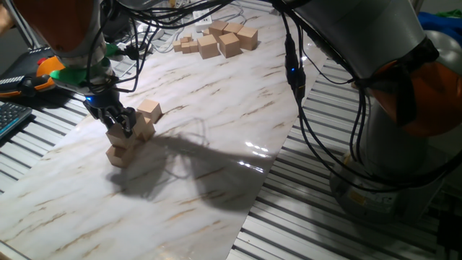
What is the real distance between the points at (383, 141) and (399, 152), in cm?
3.4
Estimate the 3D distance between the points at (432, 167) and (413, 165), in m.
0.060
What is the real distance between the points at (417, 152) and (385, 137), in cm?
6.3
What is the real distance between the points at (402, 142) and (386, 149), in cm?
3.2
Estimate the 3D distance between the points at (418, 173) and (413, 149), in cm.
5.1
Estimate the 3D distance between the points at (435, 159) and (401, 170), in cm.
8.1
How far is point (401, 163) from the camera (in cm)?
64.8
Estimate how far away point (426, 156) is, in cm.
64.9
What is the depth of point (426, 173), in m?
0.669
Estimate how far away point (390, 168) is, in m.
0.656
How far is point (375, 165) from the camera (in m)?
0.672
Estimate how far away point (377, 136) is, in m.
0.669
